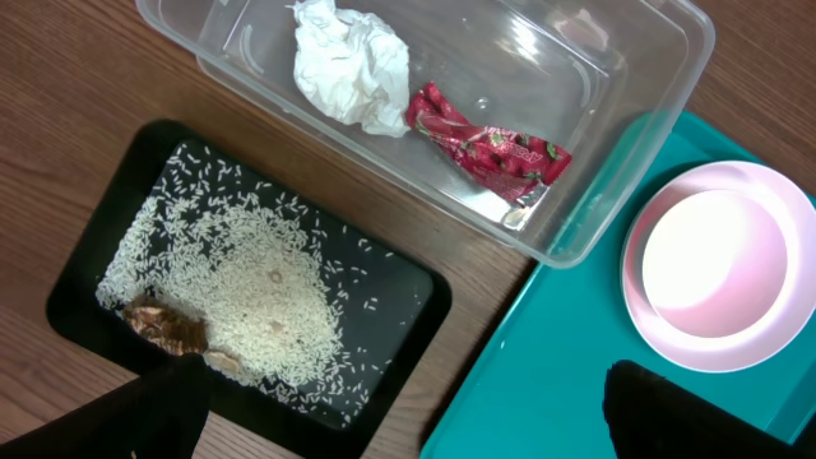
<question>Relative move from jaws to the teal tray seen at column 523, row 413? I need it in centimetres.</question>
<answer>Shift 10.4 cm to the right, 24.6 cm down and 19.6 cm forward.</answer>
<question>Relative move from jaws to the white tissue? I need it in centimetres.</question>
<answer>Shift 4.2 cm to the left, 5.7 cm up and 26.1 cm forward.</answer>
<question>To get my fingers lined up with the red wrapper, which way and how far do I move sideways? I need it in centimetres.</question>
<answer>About 7.6 cm to the right.</answer>
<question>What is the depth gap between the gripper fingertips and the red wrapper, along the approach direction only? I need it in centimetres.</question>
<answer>Estimated 23.0 cm.</answer>
